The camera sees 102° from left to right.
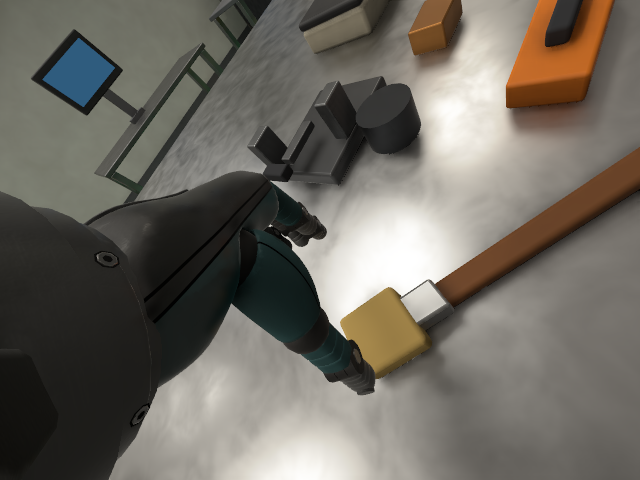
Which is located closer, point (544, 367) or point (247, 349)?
point (544, 367)

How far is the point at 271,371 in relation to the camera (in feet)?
0.947

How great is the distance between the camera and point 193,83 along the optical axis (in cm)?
411.5

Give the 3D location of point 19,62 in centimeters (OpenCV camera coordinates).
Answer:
(-331.7, -195.9, 285.6)

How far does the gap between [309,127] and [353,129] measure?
0.206 ft

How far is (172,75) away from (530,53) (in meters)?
3.087

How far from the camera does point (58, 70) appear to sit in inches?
79.01

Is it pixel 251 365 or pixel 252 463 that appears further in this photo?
pixel 251 365

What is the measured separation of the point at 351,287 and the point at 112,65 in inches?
121.27

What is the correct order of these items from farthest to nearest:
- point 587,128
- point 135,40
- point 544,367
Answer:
point 135,40 → point 587,128 → point 544,367

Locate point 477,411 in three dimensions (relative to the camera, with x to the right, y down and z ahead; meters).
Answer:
(0.111, 0.121, 0.182)

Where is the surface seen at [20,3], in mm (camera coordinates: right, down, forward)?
(-3218, -2541, 2780)

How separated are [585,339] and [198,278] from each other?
0.773 feet

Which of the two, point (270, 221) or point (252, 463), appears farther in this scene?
point (252, 463)

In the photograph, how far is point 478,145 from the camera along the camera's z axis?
27.2 cm

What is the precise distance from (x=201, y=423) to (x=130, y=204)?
1.120 ft

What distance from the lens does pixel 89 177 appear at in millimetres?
3464

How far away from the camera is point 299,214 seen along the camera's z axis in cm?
17.0

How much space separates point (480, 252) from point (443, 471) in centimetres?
16.5

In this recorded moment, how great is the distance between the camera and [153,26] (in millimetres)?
3615

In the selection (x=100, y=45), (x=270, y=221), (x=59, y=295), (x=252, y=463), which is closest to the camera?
(x=59, y=295)

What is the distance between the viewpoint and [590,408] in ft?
0.510

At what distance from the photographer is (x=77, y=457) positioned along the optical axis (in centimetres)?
3.6
